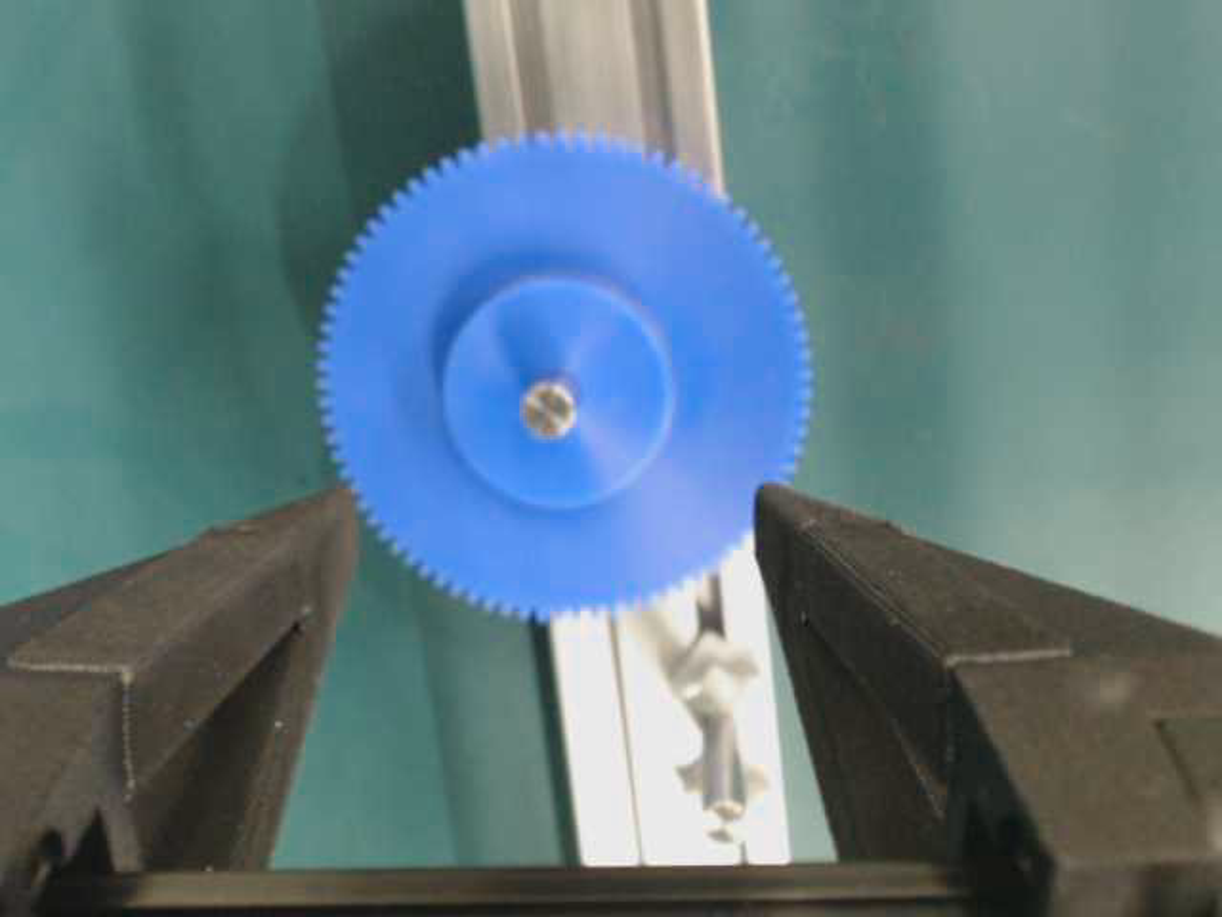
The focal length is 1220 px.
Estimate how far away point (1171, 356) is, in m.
0.348
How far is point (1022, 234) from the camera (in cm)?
34.2
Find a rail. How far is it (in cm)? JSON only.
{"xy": [594, 79], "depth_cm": 31.8}
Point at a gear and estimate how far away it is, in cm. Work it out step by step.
Position in the image: (568, 373)
Edges: (321, 411), (804, 336)
Size in the image = √((804 − 321)² + (411 − 336)²) = 489 px
Real size ≈ 12.8 cm
Depth = focal length × real size / size in the image = 1220 × 12.8 / 489 = 31.9 cm
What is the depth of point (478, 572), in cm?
32.3
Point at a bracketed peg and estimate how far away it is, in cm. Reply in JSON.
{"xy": [716, 734], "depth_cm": 34.8}
